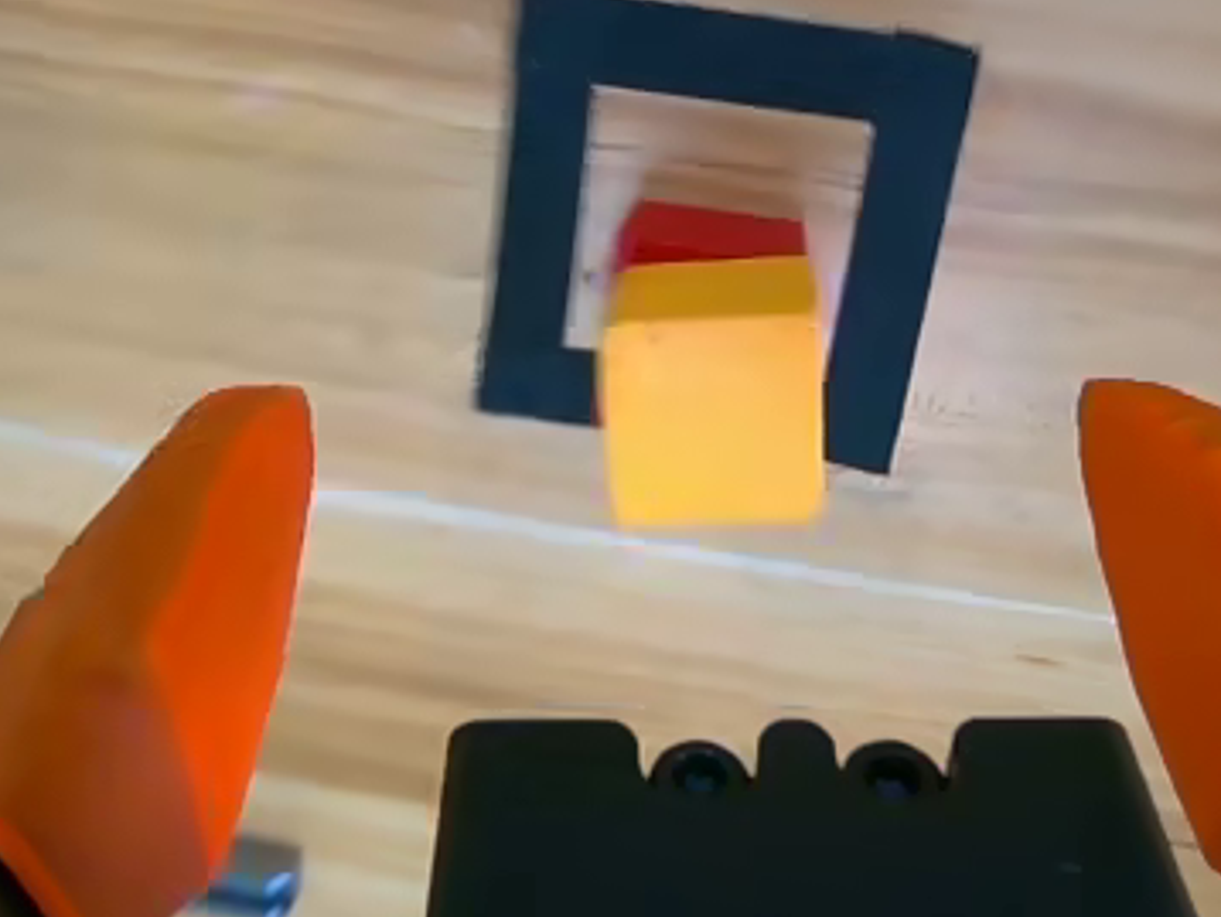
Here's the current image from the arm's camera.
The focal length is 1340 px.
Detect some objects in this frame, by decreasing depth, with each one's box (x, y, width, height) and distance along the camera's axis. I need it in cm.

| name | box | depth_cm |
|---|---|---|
| red block | [614, 201, 194, 72] | 30.1 |
| yellow block | [597, 256, 228, 272] | 23.3 |

